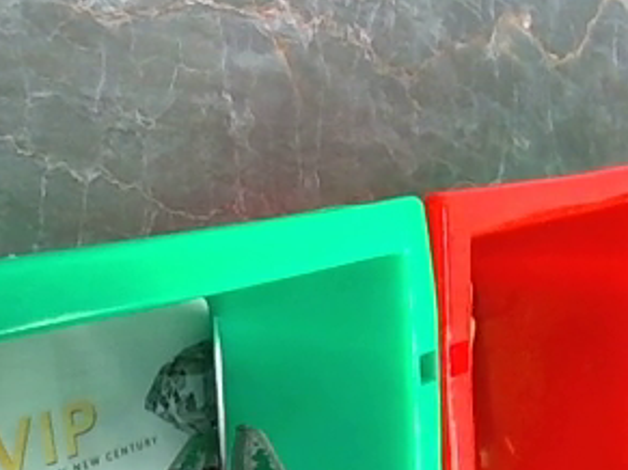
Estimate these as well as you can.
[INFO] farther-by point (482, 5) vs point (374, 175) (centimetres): 4.5
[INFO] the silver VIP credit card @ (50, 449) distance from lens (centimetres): 17.5
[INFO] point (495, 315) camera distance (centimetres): 29.8
